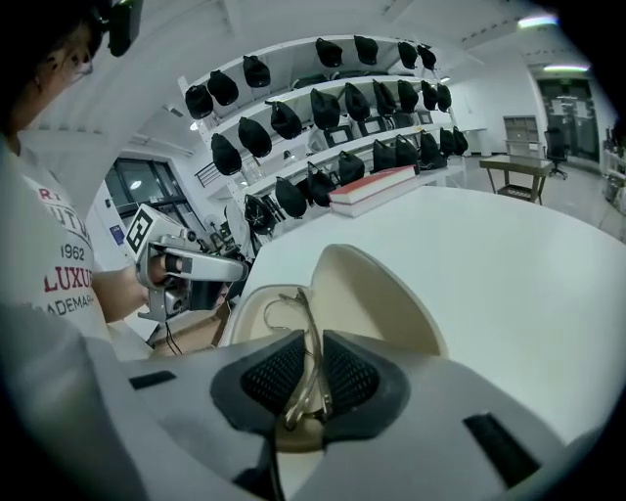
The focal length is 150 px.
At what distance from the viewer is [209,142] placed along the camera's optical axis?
0.619 m

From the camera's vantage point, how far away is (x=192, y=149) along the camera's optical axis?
4.194 m

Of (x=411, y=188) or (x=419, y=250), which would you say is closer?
(x=419, y=250)

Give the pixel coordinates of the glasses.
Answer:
(314,341)

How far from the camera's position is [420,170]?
110.8 centimetres

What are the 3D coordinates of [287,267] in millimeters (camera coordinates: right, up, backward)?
(-57, -29, -319)

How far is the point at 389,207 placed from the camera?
354 mm

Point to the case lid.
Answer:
(377, 293)

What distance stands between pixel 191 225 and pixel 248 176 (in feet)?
17.792

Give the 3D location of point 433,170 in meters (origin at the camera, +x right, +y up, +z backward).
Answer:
(1.107, 0.767, -1.024)

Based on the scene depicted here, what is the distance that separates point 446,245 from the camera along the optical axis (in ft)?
0.550

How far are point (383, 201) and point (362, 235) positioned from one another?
6.77 inches

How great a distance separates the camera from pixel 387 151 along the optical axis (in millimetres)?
743

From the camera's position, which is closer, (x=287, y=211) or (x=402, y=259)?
(x=402, y=259)

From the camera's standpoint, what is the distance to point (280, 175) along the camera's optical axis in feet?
2.539

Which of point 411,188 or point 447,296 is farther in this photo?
point 411,188

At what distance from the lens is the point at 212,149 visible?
59.7 cm

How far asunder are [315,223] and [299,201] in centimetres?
35.0

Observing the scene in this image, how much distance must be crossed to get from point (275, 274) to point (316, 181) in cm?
65.9
